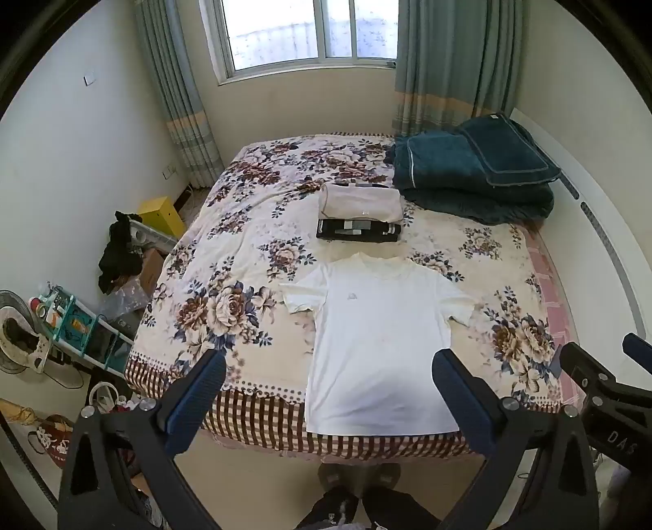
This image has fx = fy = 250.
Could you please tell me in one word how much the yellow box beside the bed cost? Unknown
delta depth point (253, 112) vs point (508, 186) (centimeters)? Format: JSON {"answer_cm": 80.9}
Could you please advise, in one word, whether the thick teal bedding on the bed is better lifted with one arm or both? Both
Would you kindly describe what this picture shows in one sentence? A bed with a floral cover stands by a window in a bedroom, with a white T-shirt laid flat on it, folded items and teal bedding further back, and dark gripper arms at the lower edges of the view.
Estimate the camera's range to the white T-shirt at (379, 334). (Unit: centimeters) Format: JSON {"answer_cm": 73.7}
